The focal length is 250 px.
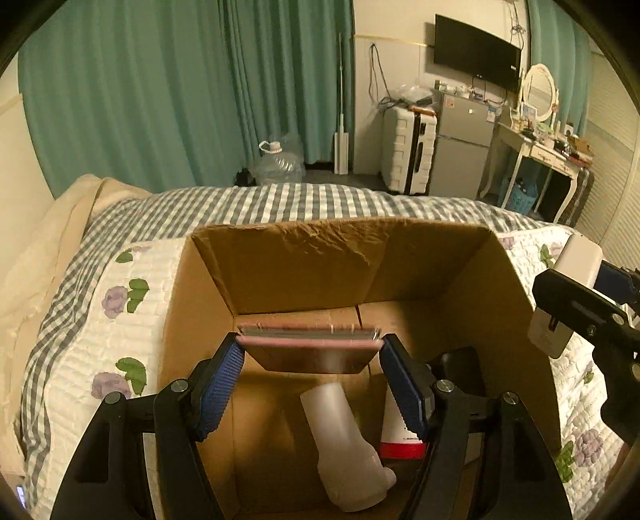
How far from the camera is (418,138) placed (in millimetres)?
1209

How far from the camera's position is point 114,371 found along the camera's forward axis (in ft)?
0.555

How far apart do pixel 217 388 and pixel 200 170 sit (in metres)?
1.529

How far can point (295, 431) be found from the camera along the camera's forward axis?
6.36 inches

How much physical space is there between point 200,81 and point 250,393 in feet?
5.427

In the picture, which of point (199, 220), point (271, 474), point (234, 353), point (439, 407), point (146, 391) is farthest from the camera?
point (199, 220)

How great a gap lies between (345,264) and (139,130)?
1.174 m

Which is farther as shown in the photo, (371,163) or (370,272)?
(371,163)

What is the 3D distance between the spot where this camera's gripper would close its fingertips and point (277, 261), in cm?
5.6

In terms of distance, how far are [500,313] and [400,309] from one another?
98 millimetres

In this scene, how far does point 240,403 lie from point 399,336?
0.486 ft

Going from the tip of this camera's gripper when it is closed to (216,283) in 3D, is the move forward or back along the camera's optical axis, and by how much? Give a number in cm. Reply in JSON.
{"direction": "forward", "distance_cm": 3.6}

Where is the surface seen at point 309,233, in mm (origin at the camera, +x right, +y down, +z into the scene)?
(-1, -23, 144)

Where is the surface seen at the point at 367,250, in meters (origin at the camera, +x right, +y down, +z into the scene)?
(0.038, -0.016, 0.164)

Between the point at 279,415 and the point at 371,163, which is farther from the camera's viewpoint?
the point at 371,163

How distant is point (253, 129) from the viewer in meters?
1.716

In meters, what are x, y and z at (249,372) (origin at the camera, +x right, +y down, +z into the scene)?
(-0.051, 0.082, 0.188)

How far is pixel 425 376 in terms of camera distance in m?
0.079

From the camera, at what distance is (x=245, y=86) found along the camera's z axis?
1441mm

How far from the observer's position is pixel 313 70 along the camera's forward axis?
4.454 feet

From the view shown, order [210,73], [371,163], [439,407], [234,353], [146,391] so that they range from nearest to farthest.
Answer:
1. [439,407]
2. [234,353]
3. [146,391]
4. [210,73]
5. [371,163]

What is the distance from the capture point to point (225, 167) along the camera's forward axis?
1588 mm

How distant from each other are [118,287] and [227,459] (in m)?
0.227

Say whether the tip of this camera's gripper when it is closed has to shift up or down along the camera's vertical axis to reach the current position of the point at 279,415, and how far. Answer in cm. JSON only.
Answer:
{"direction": "down", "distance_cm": 7.6}

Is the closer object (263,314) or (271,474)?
(271,474)

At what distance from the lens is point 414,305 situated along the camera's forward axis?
224 mm

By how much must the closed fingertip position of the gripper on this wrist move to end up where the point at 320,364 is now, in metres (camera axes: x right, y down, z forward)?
(0.005, 0.014, -0.003)
